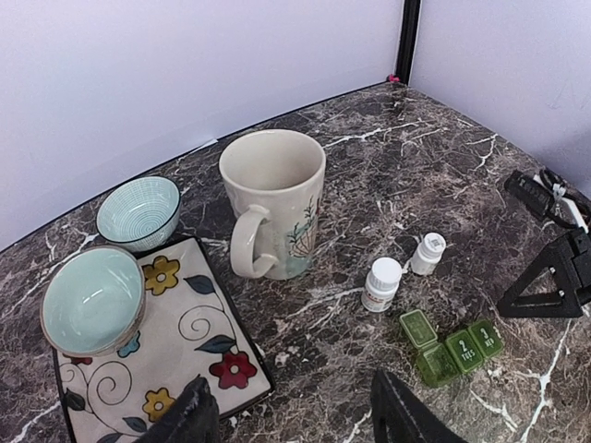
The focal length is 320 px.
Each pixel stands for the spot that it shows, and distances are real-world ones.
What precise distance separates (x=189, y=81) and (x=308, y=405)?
48.7 centimetres

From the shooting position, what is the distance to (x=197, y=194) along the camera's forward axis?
445mm

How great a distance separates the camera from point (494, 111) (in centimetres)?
59.6

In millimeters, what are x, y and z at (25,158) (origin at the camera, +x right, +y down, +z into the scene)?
(-401, -99, 361)

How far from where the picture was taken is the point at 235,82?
1.710 feet

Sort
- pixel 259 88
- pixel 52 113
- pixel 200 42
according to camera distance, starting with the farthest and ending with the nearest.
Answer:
pixel 259 88 > pixel 200 42 > pixel 52 113

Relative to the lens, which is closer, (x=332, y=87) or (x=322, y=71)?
(x=322, y=71)

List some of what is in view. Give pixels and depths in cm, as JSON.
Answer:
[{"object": "flowered rectangular plate", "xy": [199, 324], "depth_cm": 29.9}, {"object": "pale blue bowl", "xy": [93, 299], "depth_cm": 28.4}]

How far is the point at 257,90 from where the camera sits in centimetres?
55.8

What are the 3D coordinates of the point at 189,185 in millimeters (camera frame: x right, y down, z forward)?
(-148, -57, 460)

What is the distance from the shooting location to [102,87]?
386mm

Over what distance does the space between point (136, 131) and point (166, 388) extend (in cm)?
39.3

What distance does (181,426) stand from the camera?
6.2cm

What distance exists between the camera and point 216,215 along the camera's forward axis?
1.364 feet

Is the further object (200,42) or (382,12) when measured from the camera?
(382,12)

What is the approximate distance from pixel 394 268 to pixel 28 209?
0.549 meters

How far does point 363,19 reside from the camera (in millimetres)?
589

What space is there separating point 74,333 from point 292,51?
1.874 feet
